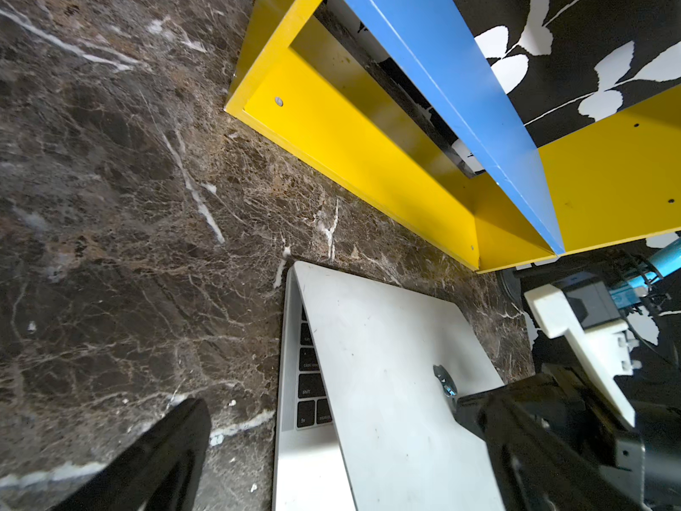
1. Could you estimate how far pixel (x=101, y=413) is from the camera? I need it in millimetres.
That's 154 millimetres.
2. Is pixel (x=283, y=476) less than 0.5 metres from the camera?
yes
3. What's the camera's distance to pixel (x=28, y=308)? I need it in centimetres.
Around 14.5 centimetres.
